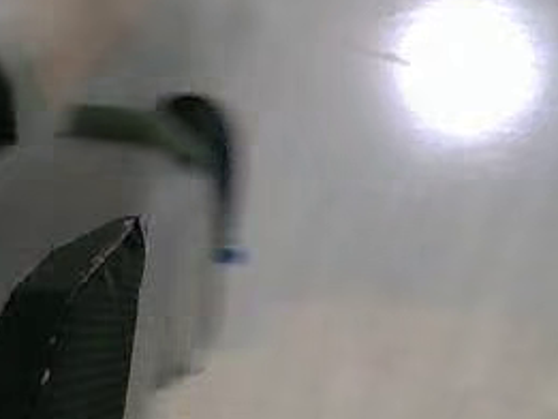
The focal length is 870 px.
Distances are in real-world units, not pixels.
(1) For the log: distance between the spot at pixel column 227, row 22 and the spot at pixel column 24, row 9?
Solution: It's about 5.5 in.
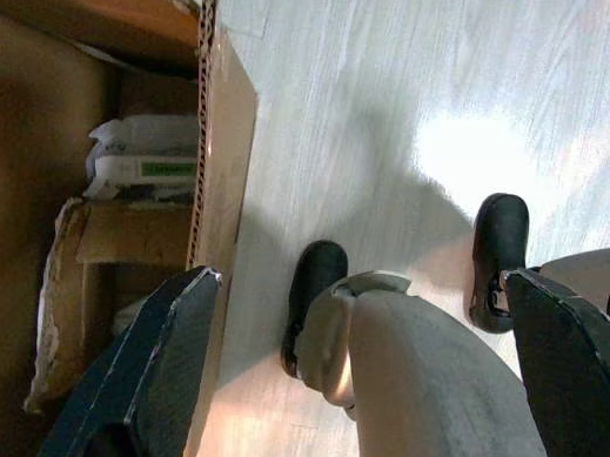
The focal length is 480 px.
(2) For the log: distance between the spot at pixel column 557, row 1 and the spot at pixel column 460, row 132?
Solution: It's about 8.1 in.
